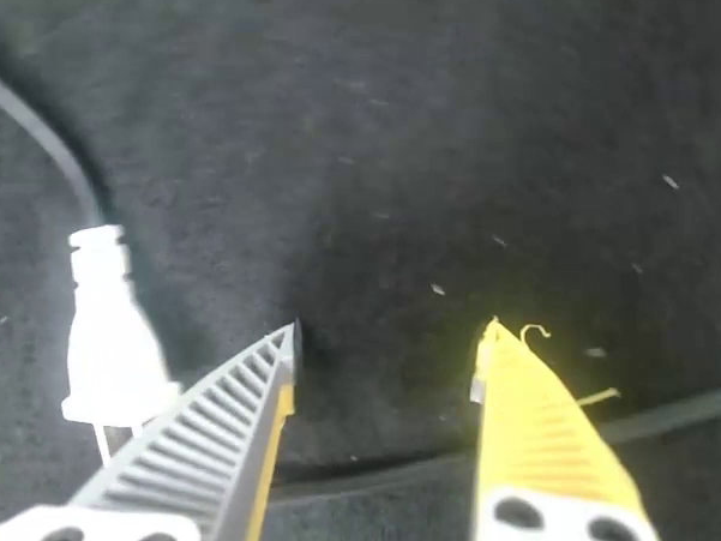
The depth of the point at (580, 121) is 10.8 cm.
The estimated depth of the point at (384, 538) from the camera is 13.7 cm.
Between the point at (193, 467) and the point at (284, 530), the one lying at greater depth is the point at (284, 530).
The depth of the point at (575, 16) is 10.2 cm.
